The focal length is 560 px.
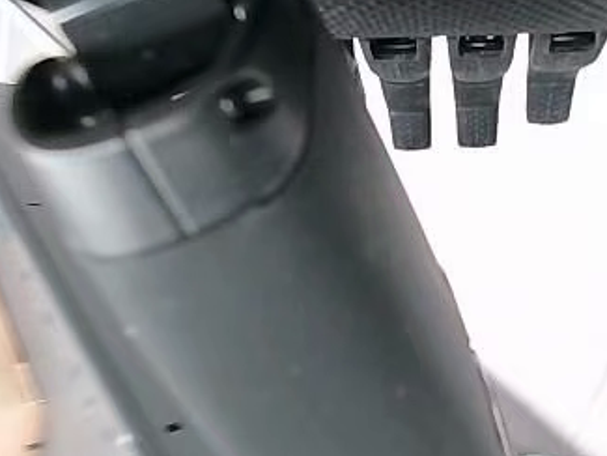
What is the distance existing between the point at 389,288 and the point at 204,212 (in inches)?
0.92

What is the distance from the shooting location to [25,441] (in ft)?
2.261

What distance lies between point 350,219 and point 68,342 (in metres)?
0.665

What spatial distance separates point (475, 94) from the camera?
0.490ft

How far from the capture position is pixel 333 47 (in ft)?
0.203

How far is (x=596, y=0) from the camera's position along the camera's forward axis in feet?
0.209

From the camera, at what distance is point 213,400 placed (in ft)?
0.220

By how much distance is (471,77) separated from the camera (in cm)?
13.7

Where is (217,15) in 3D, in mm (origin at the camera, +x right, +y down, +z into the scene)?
(-8, -20, 54)

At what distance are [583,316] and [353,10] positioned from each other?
607 millimetres

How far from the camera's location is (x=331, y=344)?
0.064 metres

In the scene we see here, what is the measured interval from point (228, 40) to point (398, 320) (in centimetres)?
3.7

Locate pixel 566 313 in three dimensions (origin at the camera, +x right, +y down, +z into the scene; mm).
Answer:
(297, 96, 597)

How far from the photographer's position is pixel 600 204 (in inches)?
21.94

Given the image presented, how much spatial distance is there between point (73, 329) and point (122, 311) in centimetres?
63.9

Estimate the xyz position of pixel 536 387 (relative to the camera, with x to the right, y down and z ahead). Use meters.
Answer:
(0.276, 0.190, 0.636)

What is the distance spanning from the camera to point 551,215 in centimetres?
60.3

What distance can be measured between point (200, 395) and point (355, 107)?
37 mm
